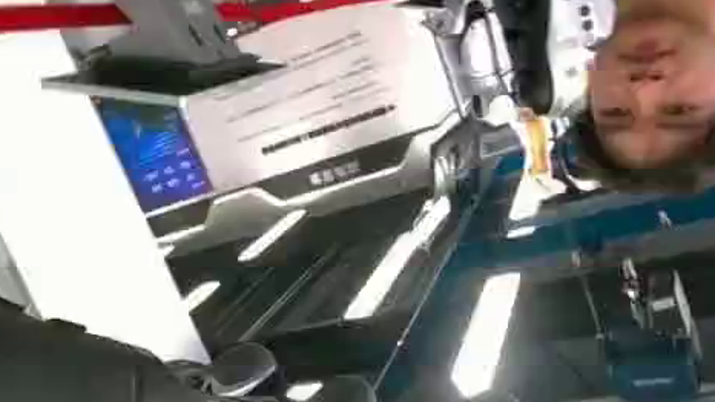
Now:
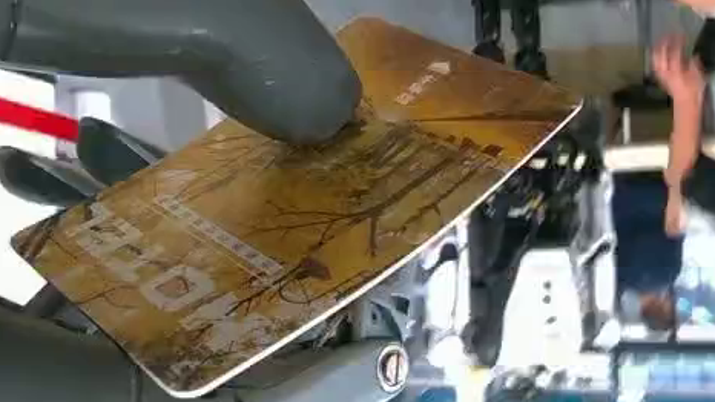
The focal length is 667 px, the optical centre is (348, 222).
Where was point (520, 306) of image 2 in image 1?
[562, 41]
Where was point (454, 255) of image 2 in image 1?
[482, 11]
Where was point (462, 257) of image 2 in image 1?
[490, 11]
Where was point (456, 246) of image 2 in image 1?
[481, 1]
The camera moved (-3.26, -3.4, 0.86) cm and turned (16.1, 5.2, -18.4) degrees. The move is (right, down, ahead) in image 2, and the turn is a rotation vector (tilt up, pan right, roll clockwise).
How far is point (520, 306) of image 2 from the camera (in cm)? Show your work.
Match in image 1: (562, 41)
Lens distortion: small
With the camera's turn undone = (562, 41) rotated by (-16.1, -5.2, 18.4) degrees = (508, 295)
Shift in x = 508 - 520 = -12 px
Pixels from centre = 508 - 348 = 160 px
Depth = (focal length * move right - pixels from centre * move ahead) / shift = (667 * (-3.26) - 160 * 0.86) / (-12) = (-2174.42 - 137.6) / (-12) = -2312.02 / (-12) = 192.7 cm
